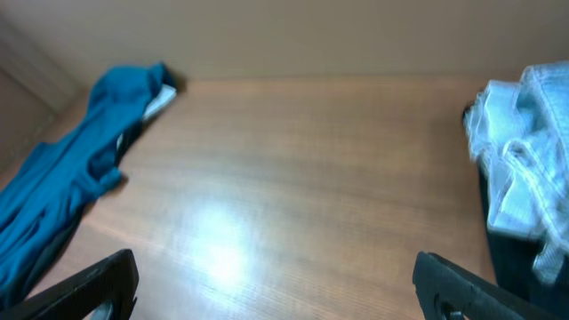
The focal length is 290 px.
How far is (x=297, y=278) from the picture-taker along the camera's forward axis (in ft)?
1.128

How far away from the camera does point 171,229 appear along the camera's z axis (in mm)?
452

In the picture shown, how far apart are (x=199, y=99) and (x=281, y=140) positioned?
0.258 meters

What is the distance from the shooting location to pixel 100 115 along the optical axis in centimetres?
68.6

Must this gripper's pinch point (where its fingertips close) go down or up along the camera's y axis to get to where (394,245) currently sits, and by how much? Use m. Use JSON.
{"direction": "down", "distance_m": 0.064}

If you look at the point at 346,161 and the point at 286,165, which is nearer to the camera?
the point at 346,161

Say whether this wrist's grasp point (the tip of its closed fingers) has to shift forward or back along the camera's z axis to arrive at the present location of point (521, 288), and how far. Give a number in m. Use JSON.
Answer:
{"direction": "forward", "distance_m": 0.149}

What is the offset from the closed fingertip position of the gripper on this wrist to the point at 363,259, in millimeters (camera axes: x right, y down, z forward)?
(94, 80, 237)

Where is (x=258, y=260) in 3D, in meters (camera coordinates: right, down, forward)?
(-0.030, 0.130, 0.374)

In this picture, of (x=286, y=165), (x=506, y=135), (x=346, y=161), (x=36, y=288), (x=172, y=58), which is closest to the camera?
(x=506, y=135)

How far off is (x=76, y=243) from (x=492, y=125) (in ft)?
2.114

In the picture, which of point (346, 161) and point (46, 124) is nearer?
point (346, 161)

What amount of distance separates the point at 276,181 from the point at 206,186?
0.124 metres

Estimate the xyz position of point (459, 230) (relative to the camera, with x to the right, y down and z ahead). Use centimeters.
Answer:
(19.5, 7.8, 31.4)

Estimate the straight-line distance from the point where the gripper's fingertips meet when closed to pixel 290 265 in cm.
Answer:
27.8

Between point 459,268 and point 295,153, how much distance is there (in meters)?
0.379

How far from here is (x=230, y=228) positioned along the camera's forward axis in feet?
1.363

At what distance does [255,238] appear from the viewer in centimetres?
39.3

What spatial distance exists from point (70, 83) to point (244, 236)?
0.855m

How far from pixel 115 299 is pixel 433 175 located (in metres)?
0.366

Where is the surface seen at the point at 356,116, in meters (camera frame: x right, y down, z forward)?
(0.119, -0.069, 0.456)

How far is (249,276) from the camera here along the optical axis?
0.365 meters

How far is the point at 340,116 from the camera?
466 mm

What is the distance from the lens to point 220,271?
383mm

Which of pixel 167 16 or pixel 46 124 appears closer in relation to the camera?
pixel 167 16

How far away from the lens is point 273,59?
0.538 metres

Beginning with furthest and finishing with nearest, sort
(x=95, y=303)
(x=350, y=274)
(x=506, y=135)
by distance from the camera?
(x=350, y=274) → (x=506, y=135) → (x=95, y=303)
